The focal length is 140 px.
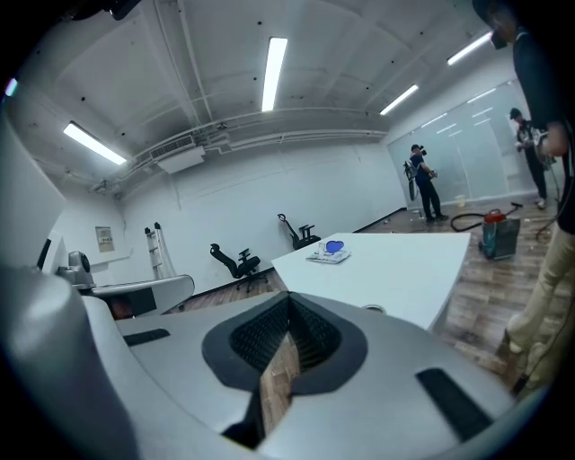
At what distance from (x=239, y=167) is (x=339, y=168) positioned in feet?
8.501

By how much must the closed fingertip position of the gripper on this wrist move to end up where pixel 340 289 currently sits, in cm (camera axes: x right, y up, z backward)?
(15.9, -13.0, -25.3)

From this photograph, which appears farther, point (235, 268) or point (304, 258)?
point (235, 268)

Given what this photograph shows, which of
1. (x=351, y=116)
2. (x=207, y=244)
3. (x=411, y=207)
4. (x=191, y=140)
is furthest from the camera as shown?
(x=411, y=207)

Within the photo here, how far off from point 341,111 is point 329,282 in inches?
175.61

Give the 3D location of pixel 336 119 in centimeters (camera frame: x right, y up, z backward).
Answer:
(141.6, 317.7, -328.1)

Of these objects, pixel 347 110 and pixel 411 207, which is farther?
pixel 411 207

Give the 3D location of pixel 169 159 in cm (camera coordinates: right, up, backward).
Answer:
(-223.3, 126.7, -189.3)

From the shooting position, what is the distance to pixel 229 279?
274.3 centimetres

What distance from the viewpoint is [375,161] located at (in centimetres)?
376.4

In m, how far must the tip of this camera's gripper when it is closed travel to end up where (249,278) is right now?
2.908

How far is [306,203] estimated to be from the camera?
3.182 metres

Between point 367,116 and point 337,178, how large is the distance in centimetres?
252.6

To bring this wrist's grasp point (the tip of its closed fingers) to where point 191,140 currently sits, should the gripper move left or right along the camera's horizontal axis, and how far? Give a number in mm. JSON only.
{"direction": "left", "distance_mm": 1703}

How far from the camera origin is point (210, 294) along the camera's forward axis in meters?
2.565

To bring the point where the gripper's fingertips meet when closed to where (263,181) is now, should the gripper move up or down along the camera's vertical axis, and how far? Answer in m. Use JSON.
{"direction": "up", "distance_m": 1.108}

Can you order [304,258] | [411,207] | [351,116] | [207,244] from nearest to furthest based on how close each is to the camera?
[304,258] → [207,244] → [351,116] → [411,207]

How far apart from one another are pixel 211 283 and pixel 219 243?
939mm

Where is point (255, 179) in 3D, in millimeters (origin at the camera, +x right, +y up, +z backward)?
(-752, 1091, -2947)

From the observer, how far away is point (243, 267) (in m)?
2.404

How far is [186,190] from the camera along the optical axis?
8.470ft

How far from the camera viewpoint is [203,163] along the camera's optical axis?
8.799ft

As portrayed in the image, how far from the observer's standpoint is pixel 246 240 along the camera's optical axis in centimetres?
285.9

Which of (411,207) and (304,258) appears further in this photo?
(411,207)

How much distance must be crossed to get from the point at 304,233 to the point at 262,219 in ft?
3.231

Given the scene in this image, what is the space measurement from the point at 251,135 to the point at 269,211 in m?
1.821

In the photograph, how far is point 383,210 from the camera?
3.748 meters
